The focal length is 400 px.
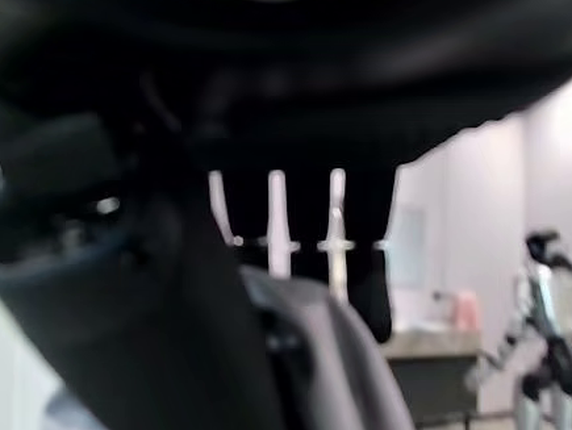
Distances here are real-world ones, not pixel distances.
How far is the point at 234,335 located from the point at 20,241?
37 millimetres

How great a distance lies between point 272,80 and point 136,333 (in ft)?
0.147

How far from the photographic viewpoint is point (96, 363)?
65 millimetres

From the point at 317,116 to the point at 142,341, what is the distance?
0.047 metres

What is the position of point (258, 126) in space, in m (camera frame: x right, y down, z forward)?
(-0.005, -0.015, 0.071)

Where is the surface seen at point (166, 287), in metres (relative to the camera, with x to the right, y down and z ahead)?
(-0.018, 0.011, 0.061)

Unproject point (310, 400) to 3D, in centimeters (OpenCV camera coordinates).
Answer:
(0.6, 4.4, 8.9)

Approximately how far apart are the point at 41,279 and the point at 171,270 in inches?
0.75

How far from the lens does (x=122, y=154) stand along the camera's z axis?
2.47 inches

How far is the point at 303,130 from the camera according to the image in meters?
0.071

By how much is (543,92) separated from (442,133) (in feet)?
0.058

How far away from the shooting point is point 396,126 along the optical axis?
7.2cm

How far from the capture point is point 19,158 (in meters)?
0.061

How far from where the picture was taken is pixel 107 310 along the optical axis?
0.201ft

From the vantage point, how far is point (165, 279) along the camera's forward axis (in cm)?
6.0

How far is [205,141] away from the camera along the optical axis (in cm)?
7.3

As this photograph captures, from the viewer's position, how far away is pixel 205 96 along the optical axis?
65 millimetres
